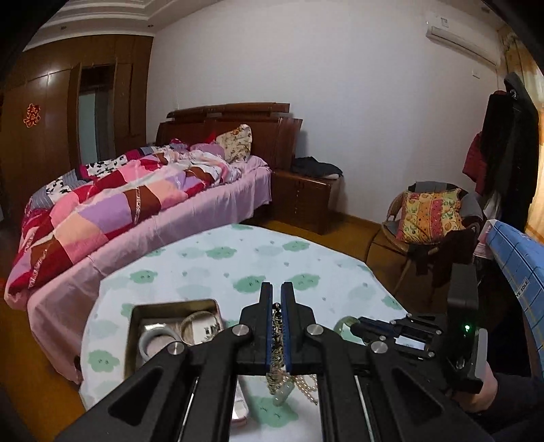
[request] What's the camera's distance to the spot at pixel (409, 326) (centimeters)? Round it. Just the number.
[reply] 19
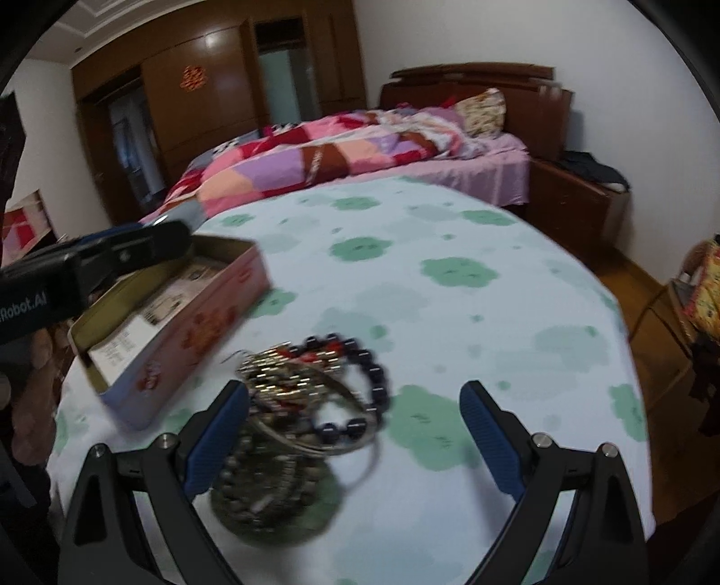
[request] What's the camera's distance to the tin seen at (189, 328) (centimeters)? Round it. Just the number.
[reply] 18
